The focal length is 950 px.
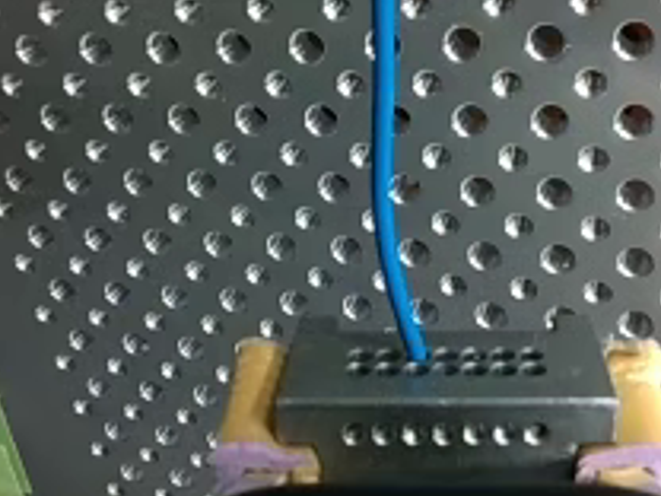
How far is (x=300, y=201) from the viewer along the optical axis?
266 millimetres

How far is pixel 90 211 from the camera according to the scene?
0.295m

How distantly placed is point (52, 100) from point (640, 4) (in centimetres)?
16.2

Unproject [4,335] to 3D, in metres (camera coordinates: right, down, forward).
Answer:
(-0.109, 0.029, 0.339)

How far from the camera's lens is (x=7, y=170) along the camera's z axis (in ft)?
0.973

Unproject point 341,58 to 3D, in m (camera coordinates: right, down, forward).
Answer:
(0.003, -0.047, 0.238)

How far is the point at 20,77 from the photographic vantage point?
0.276m

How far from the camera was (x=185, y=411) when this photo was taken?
13.17 inches

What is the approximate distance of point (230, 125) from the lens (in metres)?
0.260

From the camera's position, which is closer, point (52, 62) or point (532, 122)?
point (532, 122)

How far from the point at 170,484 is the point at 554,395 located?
0.873 feet

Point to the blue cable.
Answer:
[382, 119]

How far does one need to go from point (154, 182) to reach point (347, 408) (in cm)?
17.8

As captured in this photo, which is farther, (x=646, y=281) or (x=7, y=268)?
(x=7, y=268)

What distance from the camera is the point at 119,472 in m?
0.361

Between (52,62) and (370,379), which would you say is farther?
(52,62)

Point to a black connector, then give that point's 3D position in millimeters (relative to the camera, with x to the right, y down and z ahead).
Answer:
(443, 383), at (14, 16, 116)

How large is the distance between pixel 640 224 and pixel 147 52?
13.5cm

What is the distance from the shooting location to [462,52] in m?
0.228
